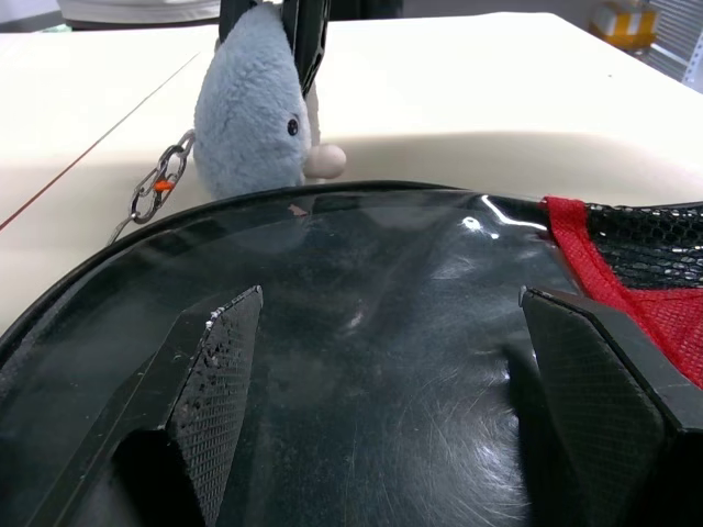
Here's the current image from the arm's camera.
Farther one, the spot at pixel 490,451 or the spot at pixel 249,168? Tell me briefly.
It's the spot at pixel 249,168.

How far does the spot at pixel 244,98 lie from the point of view of this shot? Tell me briefly.
Close to 15 centimetres.

Please report the distance between the lens and the charm at 247,121. Tell me briefly.
Maybe 16 centimetres.

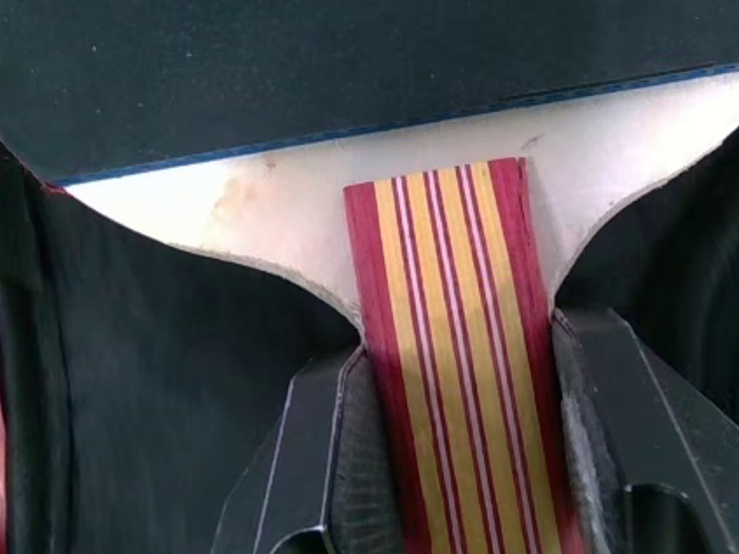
How far does the striped wooden handle at 469,394 lie from the point of view of this shot? Tell me briefly.
Close to 9 centimetres.

Please report the distance between the lens and the spot at pixel 341,0. Tell me briefly.
Maybe 10 centimetres.

